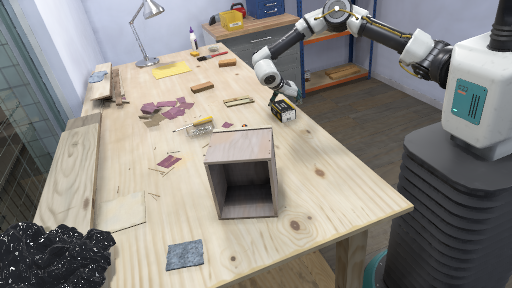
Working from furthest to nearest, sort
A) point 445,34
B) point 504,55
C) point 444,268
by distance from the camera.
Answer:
point 445,34 > point 444,268 > point 504,55

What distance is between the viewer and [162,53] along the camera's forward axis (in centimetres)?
317.8

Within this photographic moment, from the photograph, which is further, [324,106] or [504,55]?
[324,106]

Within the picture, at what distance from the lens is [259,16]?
9.921 feet

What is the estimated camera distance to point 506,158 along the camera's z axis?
0.884 metres

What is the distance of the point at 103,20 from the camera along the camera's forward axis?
9.390 feet

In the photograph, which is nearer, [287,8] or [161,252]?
[161,252]

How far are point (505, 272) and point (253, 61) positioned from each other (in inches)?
45.49

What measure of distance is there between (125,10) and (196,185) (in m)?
2.491

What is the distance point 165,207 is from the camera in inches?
38.34

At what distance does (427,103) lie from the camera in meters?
3.123

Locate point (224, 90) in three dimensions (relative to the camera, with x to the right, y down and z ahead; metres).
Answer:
(-0.166, -0.283, 1.673)

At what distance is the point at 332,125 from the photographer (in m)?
2.996

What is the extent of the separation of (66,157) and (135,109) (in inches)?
18.55

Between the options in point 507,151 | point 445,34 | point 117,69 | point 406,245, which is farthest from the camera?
point 445,34

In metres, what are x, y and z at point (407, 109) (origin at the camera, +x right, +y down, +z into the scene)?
(1.471, -0.335, 3.074)

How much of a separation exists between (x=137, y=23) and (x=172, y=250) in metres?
2.716

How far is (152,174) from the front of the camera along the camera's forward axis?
1.125 meters

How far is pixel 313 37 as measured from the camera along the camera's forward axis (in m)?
3.271

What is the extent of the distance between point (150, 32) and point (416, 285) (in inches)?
115.88

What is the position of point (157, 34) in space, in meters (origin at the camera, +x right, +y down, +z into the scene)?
(-0.957, -1.064, 3.077)

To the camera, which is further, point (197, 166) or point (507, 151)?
point (197, 166)

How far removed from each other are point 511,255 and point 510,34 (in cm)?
75.6
